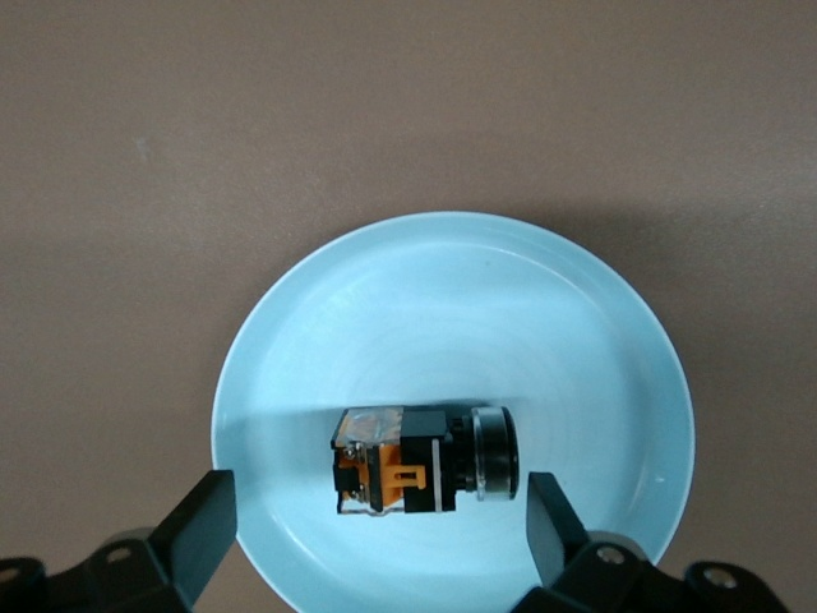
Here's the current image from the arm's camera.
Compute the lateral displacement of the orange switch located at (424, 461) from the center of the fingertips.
Roughly 1.5 centimetres right.
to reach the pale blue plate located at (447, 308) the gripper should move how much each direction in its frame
2.4 centimetres right, 6.1 centimetres up and 3.6 centimetres forward in the gripper frame.
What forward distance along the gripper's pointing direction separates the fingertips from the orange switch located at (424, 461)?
Approx. 1.2 centimetres.
